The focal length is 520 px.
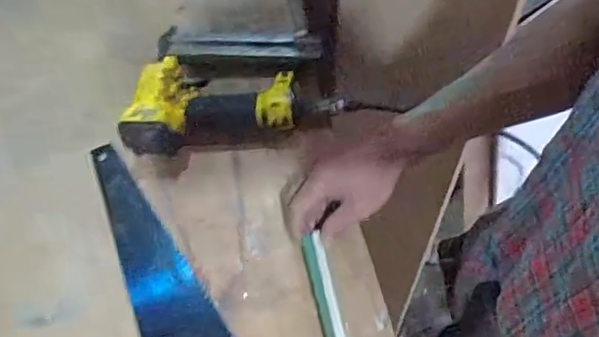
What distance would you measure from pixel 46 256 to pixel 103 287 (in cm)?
7.9

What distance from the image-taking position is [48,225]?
65.5 cm

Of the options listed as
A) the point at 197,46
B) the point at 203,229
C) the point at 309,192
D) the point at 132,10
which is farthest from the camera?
the point at 132,10

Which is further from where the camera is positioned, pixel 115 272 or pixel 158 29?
pixel 158 29

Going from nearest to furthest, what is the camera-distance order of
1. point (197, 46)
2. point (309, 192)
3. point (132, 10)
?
point (309, 192), point (197, 46), point (132, 10)

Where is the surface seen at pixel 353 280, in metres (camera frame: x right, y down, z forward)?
(0.059, 0.120, 0.545)

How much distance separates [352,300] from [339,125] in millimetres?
208

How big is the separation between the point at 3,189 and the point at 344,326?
17.21 inches

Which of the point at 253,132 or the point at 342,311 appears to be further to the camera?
the point at 253,132

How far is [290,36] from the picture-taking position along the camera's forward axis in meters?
0.673

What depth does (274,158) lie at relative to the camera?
635 mm

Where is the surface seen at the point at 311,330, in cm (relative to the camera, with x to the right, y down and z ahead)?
(1.4, 17.7, 55.4)

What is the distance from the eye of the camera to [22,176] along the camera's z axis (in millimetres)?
659

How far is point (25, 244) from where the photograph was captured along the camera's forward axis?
64.4 cm

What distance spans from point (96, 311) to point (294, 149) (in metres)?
0.302

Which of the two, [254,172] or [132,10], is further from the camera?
[132,10]

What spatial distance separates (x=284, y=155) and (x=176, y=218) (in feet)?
0.484

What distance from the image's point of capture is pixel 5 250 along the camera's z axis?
2.088 feet

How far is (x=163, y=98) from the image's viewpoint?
0.647 metres

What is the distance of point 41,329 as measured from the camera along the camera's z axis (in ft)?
2.007

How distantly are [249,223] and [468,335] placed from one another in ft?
0.897

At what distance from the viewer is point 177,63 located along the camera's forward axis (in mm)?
652

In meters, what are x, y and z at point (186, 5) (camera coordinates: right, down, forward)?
(-0.155, -0.225, 0.763)
